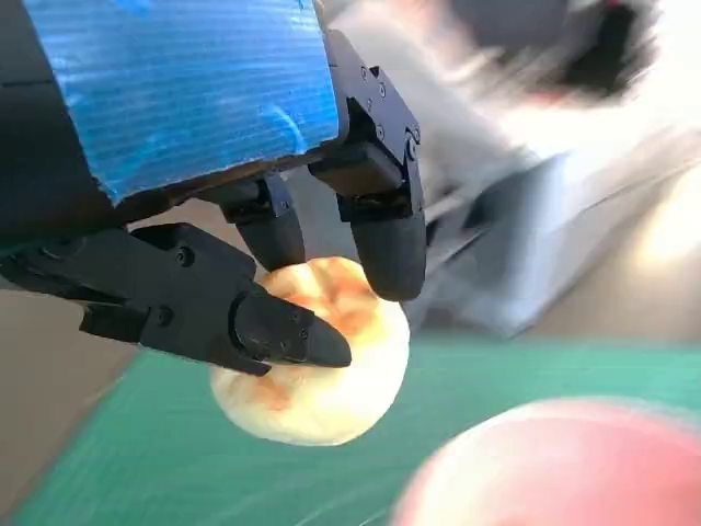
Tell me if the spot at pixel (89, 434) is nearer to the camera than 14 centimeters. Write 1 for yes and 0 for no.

0

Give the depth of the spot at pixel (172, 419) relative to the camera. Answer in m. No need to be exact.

around 0.35 meters

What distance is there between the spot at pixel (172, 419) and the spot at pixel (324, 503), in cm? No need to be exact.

around 15 centimeters

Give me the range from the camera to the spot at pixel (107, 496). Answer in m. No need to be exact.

around 0.28 meters

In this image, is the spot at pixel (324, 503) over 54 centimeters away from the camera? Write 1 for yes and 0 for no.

0

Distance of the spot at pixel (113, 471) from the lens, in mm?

around 300 millimeters

